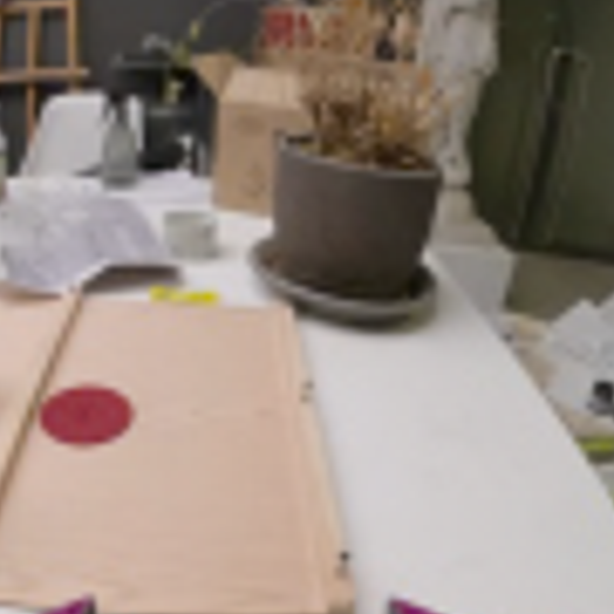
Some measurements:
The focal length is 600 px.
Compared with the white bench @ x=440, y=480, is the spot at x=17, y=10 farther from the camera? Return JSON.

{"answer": true}

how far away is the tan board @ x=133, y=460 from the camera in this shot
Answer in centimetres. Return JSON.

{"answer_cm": 49}

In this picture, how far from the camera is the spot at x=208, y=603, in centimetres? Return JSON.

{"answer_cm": 37}

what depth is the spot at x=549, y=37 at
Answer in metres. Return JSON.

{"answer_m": 2.94}

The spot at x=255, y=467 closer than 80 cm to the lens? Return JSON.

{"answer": true}

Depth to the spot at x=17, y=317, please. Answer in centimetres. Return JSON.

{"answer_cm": 68}

